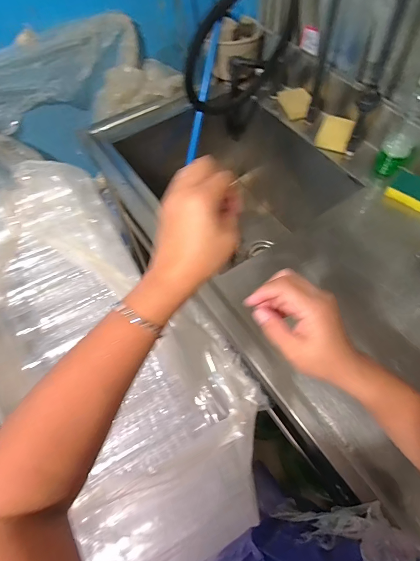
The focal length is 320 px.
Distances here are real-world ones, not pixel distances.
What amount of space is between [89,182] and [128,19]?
0.667 metres

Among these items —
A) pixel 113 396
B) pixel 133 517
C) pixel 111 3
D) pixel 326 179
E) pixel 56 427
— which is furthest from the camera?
pixel 111 3

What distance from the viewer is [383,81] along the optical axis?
86.8 cm

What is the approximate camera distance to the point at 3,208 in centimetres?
55.7

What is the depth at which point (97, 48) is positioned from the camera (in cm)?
97.3

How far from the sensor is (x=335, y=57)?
87.1 cm

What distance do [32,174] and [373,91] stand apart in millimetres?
688

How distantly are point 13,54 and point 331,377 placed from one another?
1.100m

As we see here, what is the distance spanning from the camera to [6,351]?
1.534ft

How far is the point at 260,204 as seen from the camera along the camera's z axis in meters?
1.273

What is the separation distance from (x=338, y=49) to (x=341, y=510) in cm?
100.7

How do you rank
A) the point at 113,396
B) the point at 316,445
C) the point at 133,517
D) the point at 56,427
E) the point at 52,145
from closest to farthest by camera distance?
the point at 56,427 → the point at 113,396 → the point at 133,517 → the point at 316,445 → the point at 52,145

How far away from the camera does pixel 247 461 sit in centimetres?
36.0

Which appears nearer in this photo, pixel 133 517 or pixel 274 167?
pixel 133 517

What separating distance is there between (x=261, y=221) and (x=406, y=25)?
25.00 inches

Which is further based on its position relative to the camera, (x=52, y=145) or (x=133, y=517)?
(x=52, y=145)

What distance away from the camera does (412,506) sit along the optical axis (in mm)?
460

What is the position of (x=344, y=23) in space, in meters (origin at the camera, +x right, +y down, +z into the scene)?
(0.325, -0.610, 0.802)

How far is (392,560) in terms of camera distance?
0.755ft

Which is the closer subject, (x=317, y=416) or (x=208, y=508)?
(x=208, y=508)

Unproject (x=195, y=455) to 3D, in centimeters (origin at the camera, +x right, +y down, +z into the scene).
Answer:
(-1.6, 20.1, 35.8)

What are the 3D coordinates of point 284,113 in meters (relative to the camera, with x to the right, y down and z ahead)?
(0.210, -0.460, 0.924)

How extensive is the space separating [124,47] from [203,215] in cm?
97.6
